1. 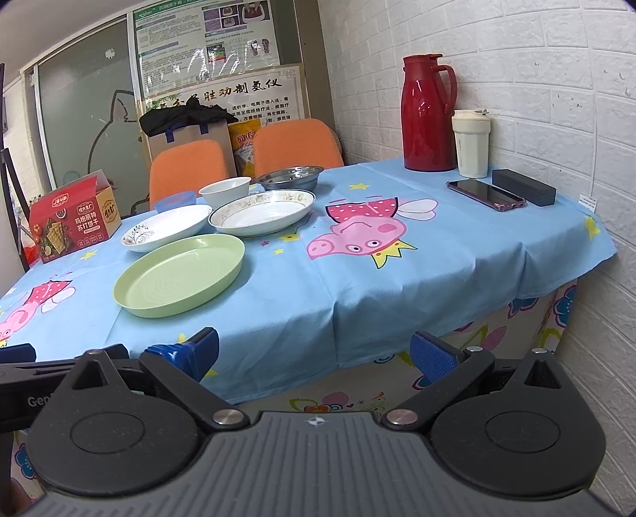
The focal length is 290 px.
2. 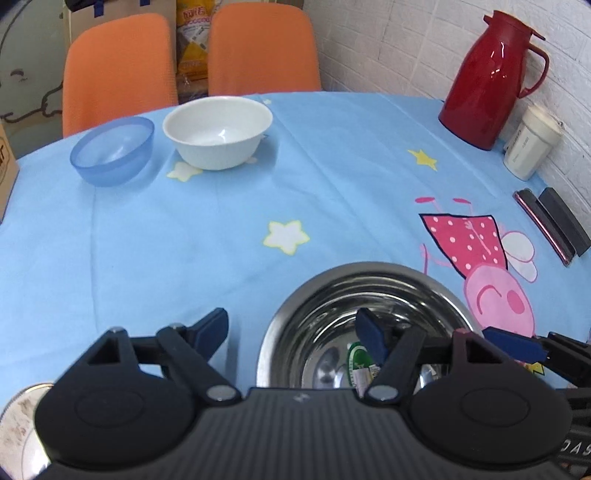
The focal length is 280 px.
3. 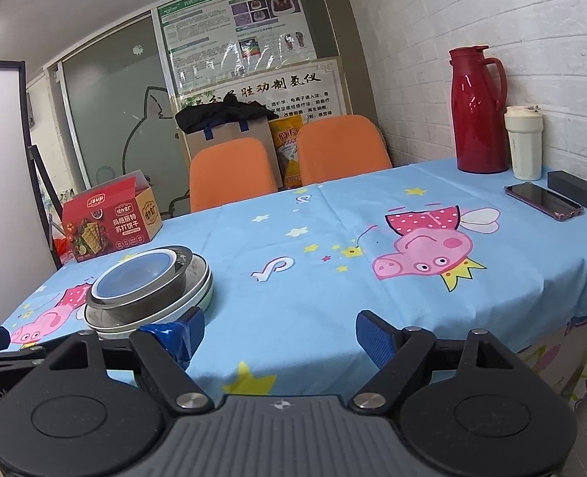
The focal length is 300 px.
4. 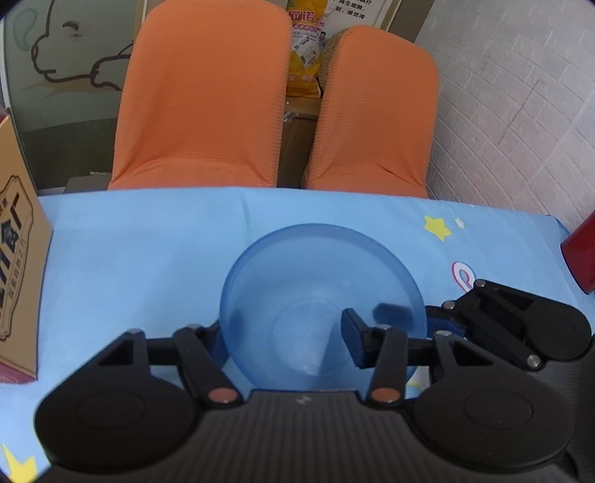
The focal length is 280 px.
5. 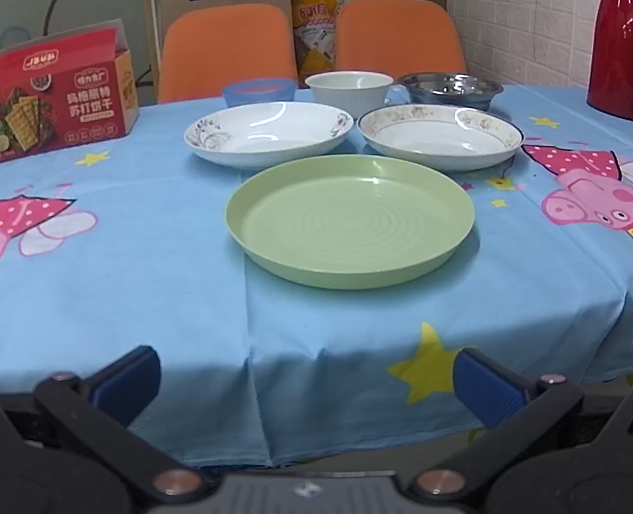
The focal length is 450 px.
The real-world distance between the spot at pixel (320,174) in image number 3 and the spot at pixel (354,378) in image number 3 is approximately 104cm.
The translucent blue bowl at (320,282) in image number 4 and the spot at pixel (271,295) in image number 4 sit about 3cm from each other.
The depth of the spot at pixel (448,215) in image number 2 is 30cm.
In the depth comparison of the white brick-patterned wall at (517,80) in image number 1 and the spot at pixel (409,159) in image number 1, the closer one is the white brick-patterned wall at (517,80) in image number 1.
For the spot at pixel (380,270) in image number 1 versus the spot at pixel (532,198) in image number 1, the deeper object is the spot at pixel (532,198) in image number 1.
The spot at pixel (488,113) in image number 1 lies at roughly 52cm from the camera.
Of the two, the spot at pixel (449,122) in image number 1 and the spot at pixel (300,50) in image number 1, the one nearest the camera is the spot at pixel (449,122) in image number 1.
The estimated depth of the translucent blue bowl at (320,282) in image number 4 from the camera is 15cm.
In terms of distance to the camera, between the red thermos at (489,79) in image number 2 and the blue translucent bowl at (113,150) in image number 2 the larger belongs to the red thermos.
